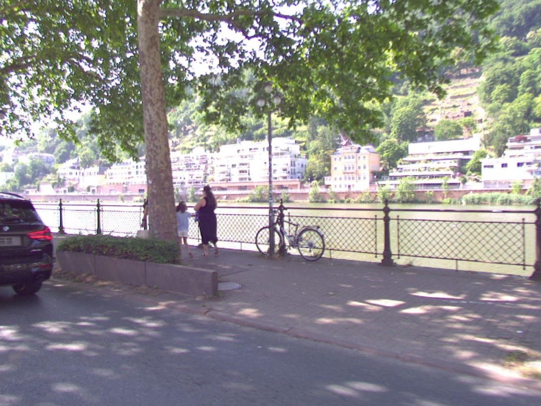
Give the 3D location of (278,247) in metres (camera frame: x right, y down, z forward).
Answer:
(0.16, 1.00, 10.61)

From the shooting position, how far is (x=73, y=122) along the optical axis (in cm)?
2023

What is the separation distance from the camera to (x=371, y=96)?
40.7ft

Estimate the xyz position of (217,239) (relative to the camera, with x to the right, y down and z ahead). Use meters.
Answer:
(-1.28, 0.84, 10.78)

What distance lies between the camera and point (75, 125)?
66.6ft

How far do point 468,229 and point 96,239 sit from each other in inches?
269

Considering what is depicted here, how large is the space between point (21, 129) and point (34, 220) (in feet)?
66.4

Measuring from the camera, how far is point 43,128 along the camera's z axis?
20317mm

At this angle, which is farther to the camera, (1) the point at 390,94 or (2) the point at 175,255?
(1) the point at 390,94

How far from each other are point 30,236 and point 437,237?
23.3 feet

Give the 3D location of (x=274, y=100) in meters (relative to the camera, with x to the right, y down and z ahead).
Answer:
(0.08, -2.61, 12.07)

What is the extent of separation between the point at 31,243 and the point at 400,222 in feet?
22.1

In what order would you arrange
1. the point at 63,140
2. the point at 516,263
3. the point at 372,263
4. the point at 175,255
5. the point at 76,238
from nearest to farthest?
the point at 76,238 → the point at 175,255 → the point at 516,263 → the point at 372,263 → the point at 63,140

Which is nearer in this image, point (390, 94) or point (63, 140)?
point (390, 94)

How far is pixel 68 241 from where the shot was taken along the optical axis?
19.8ft

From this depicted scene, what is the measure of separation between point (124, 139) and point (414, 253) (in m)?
13.5

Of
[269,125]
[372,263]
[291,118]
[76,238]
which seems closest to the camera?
[76,238]

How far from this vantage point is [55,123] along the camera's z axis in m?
20.6

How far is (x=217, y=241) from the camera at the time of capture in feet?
35.7

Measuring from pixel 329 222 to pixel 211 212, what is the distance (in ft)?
8.86

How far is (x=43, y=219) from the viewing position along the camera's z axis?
18.7 feet

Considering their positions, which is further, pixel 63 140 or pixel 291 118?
pixel 63 140

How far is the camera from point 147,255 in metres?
7.81
